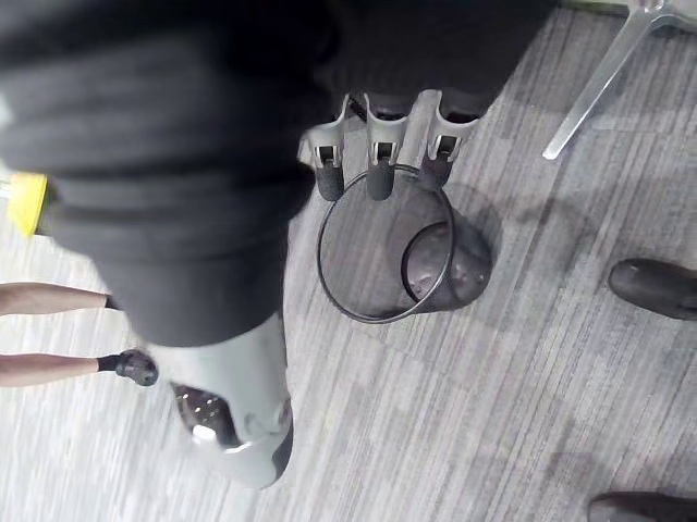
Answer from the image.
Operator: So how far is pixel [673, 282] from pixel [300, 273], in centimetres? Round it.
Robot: 70 centimetres
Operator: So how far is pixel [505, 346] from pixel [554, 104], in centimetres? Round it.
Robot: 41 centimetres
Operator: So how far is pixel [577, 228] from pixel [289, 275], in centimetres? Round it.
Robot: 63 centimetres
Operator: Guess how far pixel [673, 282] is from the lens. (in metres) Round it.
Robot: 0.42 metres
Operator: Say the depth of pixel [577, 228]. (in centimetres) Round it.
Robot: 51 centimetres
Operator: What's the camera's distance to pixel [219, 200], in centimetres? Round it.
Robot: 5 centimetres
